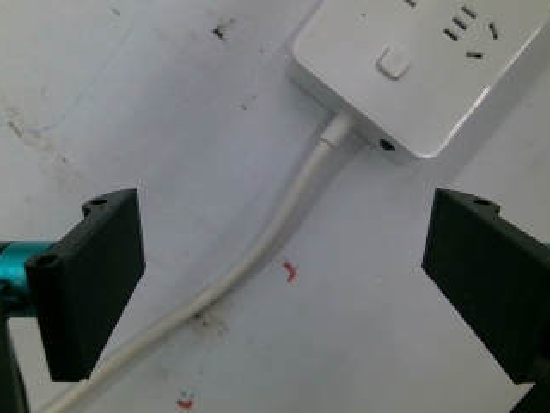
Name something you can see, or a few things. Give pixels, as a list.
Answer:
- cord (258, 246)

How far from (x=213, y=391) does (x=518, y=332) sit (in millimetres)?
174

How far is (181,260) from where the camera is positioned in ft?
0.670

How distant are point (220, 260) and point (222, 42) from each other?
0.391ft

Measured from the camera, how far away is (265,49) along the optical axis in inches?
7.93

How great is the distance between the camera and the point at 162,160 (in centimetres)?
20.2

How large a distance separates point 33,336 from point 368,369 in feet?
0.626

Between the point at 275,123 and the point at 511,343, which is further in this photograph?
the point at 275,123

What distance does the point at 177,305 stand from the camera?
205mm

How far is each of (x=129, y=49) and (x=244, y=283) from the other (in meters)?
0.143

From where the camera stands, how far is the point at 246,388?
0.684 feet

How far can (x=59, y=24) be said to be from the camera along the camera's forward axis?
0.647 feet

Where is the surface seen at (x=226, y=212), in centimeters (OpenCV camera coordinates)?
(-2.7, 0.3, 20.4)

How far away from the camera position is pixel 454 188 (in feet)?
0.682

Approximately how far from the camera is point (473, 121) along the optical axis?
20.6 centimetres

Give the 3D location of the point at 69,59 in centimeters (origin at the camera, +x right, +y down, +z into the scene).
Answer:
(-11.4, -8.1, 19.8)

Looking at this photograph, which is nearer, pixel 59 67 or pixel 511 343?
pixel 511 343

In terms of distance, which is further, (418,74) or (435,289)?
(435,289)
